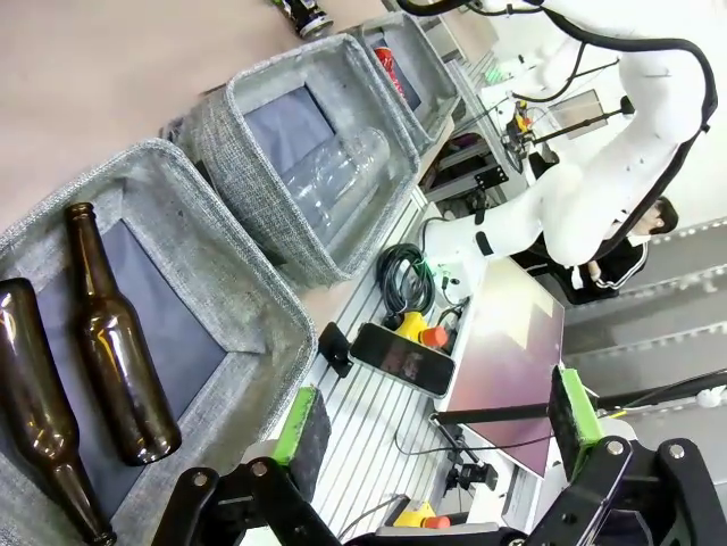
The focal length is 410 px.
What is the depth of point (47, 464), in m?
0.189
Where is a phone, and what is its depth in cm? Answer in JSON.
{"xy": [379, 349], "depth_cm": 62.2}
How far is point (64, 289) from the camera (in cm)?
25.8
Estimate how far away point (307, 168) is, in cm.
48.8
